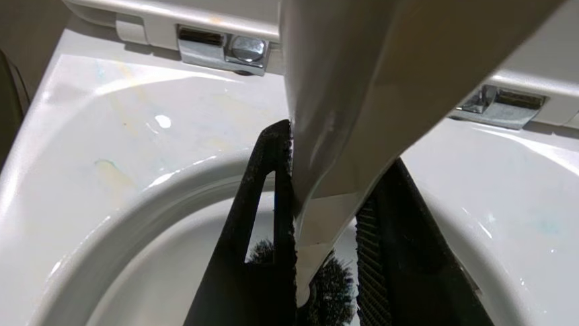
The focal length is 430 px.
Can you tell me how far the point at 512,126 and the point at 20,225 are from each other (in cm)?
30.9

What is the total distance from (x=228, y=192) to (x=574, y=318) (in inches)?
8.86

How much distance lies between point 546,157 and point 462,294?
246mm

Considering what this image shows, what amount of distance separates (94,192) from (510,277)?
9.82 inches

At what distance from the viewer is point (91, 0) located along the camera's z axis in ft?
0.850

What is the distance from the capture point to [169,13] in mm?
259

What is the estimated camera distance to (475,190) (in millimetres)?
271

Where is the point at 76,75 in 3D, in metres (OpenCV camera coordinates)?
(-0.142, -0.058, 0.283)

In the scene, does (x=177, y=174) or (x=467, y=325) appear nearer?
(x=467, y=325)

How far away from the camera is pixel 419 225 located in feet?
0.293

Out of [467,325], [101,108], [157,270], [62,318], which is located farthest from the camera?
[157,270]

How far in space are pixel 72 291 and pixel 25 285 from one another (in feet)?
0.082

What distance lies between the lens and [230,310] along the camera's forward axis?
73 millimetres

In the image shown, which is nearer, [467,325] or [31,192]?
[467,325]

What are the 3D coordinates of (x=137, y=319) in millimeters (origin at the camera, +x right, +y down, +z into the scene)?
(-112, 115, 316)

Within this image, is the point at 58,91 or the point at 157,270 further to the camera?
the point at 157,270

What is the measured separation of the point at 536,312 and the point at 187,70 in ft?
0.848

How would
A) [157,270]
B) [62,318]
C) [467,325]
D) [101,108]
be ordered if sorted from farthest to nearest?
[157,270] > [101,108] > [62,318] > [467,325]

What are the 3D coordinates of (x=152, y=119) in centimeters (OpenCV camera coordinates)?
(-8.8, -2.8, 27.5)

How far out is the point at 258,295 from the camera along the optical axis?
0.076m

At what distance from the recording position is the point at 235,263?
8.2 cm

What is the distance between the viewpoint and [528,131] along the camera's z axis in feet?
0.937

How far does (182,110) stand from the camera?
10.98 inches
